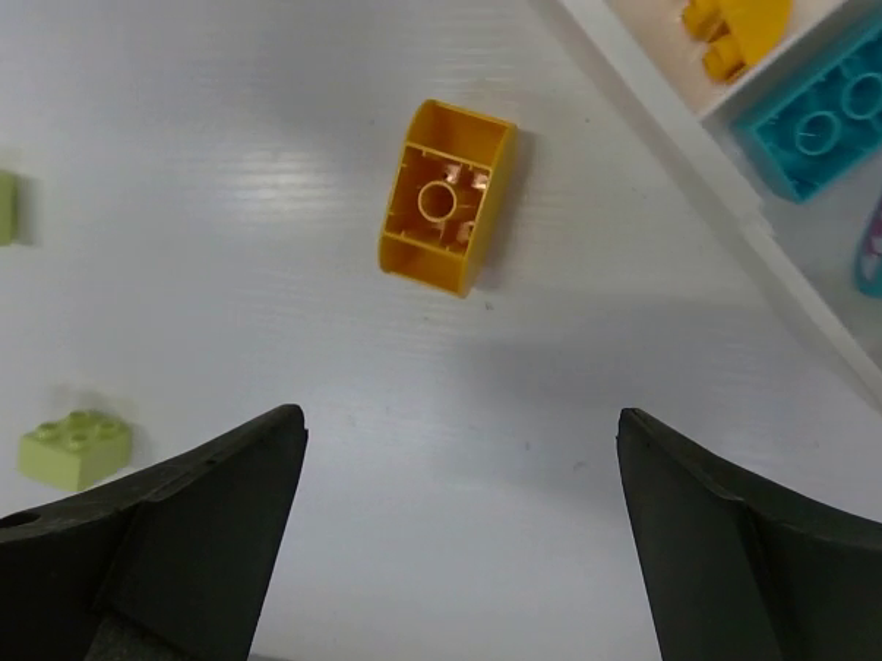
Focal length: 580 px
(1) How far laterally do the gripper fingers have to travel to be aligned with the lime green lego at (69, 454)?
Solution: I'd say 18 centimetres left.
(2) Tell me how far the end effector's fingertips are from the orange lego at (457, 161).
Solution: Around 9 centimetres, I'd say.
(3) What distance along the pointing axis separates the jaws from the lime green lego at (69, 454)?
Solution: 4 centimetres in the pointing direction.
